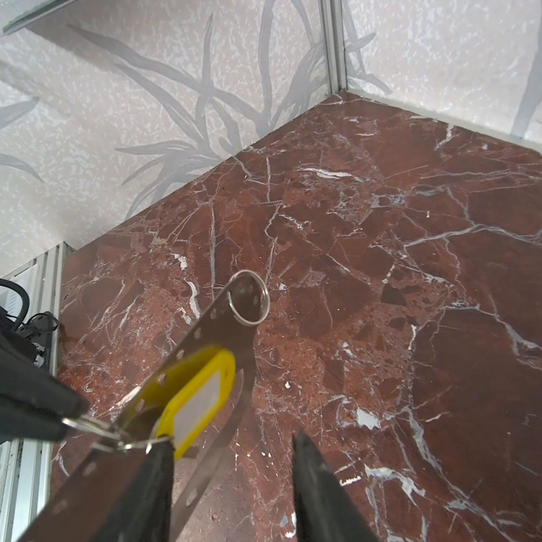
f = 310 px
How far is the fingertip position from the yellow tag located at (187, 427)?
1.9cm

